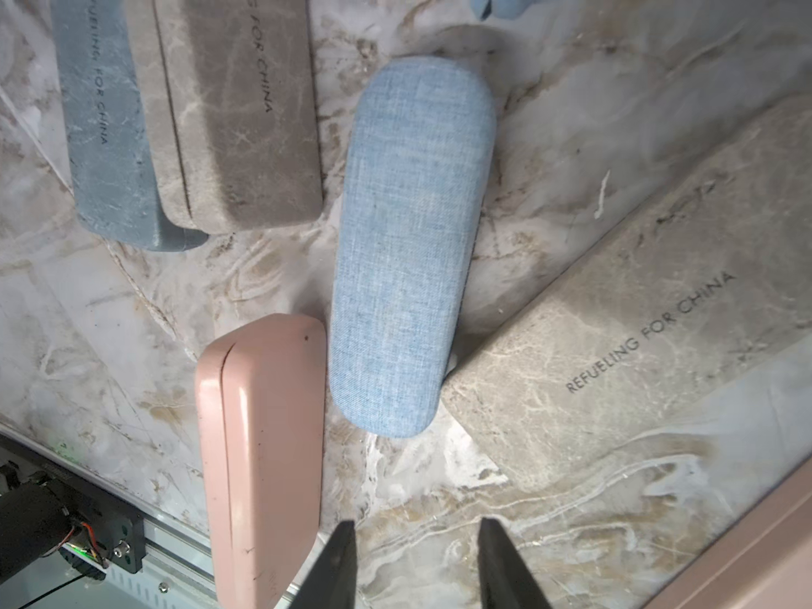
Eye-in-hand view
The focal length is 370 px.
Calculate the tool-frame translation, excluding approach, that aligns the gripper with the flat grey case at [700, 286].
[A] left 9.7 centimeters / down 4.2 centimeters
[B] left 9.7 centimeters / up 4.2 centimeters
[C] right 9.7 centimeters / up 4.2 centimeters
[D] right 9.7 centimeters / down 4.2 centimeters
C
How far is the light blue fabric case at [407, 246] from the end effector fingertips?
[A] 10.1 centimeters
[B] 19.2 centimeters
A
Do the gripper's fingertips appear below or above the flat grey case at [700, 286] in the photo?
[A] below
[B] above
A
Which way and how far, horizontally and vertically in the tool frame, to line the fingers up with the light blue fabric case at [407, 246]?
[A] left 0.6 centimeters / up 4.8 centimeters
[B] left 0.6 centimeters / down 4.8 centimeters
A
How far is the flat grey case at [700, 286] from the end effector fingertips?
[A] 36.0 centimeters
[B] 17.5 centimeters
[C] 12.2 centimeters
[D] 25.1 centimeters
C
